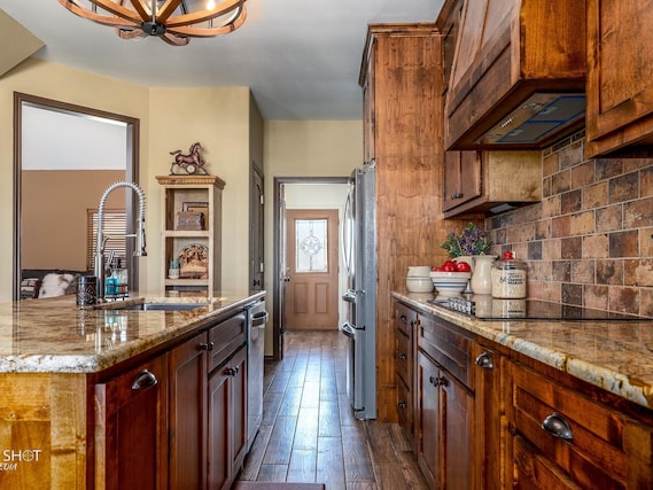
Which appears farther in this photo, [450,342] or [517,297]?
[517,297]

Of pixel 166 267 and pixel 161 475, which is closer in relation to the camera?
pixel 161 475

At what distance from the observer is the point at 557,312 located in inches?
68.4

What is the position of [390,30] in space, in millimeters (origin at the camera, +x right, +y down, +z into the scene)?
(443, -1483, 3270)

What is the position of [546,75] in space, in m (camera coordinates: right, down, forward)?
(0.67, -0.51, 1.44)

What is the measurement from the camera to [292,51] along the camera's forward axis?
3.65m

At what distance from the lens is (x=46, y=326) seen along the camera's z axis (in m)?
1.27

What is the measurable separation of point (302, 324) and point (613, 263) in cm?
623

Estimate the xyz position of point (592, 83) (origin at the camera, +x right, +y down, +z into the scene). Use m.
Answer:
(0.76, -0.46, 1.37)

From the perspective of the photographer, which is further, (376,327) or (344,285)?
(344,285)

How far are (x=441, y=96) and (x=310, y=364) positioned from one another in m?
3.04

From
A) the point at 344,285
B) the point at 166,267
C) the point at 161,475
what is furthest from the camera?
the point at 344,285

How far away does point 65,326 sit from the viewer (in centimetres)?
128

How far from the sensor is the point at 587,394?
2.97 ft

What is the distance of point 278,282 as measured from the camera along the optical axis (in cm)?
527

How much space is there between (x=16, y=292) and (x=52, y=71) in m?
1.85

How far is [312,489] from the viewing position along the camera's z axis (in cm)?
225

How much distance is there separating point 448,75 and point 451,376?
2.10 metres

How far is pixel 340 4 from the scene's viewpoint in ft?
9.79

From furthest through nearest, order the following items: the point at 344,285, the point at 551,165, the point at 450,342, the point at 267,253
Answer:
the point at 344,285, the point at 267,253, the point at 551,165, the point at 450,342

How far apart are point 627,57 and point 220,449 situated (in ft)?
6.26

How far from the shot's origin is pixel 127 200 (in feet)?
14.4

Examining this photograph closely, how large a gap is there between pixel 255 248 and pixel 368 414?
2.19 m
